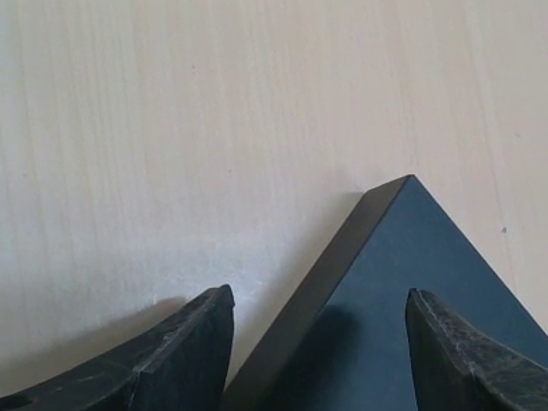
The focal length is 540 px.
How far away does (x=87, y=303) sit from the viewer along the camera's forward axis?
144mm

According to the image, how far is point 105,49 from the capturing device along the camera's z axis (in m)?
0.163

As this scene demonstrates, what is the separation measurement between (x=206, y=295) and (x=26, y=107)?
68 mm

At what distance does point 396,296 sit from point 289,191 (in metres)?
0.050

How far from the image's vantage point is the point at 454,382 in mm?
88

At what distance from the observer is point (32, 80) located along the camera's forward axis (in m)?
0.151

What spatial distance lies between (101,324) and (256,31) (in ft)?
0.357

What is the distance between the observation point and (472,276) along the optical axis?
18.0 centimetres

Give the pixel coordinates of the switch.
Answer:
(407, 356)

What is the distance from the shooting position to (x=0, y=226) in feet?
0.456

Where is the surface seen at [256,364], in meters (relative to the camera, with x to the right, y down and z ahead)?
(-0.005, 0.045, 0.153)

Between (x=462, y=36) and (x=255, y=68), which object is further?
(x=462, y=36)

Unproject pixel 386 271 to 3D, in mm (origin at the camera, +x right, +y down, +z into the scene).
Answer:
(34, 20, 162)

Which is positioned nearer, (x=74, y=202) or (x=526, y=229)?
(x=74, y=202)

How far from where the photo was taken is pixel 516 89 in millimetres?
262

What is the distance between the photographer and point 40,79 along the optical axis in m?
0.152

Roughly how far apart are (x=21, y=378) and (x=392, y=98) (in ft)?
0.521

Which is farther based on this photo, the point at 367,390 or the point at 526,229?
the point at 526,229
